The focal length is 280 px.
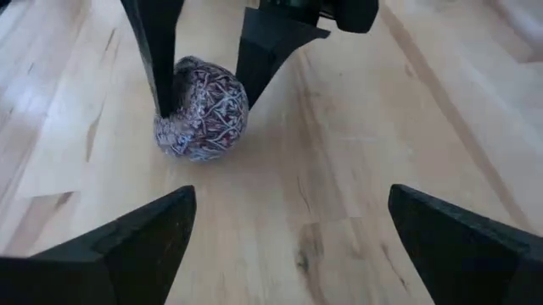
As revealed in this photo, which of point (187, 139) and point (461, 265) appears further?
point (187, 139)

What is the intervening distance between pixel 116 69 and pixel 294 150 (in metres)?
0.181

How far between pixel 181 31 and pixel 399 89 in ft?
0.703

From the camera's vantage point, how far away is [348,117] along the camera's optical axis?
208 mm

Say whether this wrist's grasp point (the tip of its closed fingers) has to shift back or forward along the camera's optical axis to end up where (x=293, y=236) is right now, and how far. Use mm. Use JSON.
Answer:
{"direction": "forward", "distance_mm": 48}

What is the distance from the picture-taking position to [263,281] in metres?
0.145

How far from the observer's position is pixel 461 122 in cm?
20.2

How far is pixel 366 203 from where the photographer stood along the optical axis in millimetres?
169

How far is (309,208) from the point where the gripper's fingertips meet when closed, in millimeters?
62

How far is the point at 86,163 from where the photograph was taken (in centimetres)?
19.2

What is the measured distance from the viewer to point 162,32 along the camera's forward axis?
120mm

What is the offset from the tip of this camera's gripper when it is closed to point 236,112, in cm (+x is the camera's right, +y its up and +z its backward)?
(-2.9, 4.0, -4.0)

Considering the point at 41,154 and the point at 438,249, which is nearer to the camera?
the point at 438,249

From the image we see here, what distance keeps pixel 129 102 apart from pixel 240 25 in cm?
13.5

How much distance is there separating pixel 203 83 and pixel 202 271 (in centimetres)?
10.1

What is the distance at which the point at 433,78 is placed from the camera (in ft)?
0.751

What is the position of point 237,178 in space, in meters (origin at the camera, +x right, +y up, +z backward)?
(-0.021, -0.017, -0.181)

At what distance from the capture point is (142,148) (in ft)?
0.648

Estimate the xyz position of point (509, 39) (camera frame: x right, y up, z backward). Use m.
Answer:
(0.224, 0.105, -0.254)

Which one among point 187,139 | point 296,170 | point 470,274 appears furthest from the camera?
point 296,170

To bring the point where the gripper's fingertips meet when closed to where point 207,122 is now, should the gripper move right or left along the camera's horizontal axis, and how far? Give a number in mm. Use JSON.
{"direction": "left", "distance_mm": 43}

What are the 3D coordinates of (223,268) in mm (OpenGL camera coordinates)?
(-25, -63, -149)

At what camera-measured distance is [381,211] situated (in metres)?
0.165

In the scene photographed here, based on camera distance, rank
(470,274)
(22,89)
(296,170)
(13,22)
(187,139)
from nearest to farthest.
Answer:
(470,274) < (187,139) < (296,170) < (22,89) < (13,22)

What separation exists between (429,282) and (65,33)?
1.201 feet

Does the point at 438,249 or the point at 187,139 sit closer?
the point at 438,249

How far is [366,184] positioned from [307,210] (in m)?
0.043
